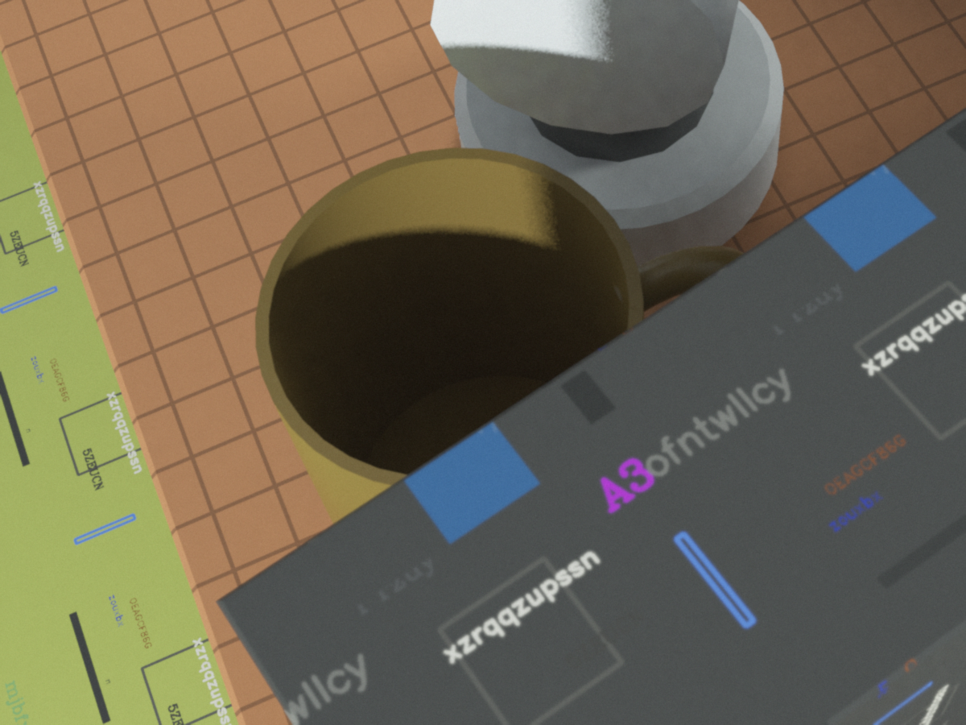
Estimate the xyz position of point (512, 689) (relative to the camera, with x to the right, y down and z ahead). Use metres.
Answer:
(0.004, 0.043, 0.216)

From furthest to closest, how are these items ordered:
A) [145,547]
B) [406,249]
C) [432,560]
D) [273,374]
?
[145,547], [406,249], [273,374], [432,560]

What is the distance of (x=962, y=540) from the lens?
0.717 ft

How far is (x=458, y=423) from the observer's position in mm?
468

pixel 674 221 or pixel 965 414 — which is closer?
pixel 965 414

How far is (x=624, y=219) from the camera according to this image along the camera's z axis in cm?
46.0

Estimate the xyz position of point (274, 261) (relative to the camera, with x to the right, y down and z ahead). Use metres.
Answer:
(-0.047, -0.023, 0.369)

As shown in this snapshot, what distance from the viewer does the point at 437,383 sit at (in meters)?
0.470

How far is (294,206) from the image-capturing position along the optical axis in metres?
0.513

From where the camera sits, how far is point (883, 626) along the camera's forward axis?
21.4 centimetres

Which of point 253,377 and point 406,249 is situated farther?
point 253,377

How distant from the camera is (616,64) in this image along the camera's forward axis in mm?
407

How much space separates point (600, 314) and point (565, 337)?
1.27 inches

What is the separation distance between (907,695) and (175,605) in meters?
1.081

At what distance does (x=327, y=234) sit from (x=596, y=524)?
17.3 centimetres

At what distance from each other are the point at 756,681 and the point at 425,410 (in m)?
0.265

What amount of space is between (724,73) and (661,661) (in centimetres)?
29.2

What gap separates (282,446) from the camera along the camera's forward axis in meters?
0.475

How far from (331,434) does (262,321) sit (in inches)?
2.81

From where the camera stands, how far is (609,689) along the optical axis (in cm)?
21.4

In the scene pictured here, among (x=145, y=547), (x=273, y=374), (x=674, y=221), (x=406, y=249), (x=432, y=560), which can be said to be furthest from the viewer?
(x=145, y=547)

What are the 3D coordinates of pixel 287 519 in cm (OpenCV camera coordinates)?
(-5.5, 4.4, 46.5)

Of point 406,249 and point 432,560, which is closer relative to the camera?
point 432,560
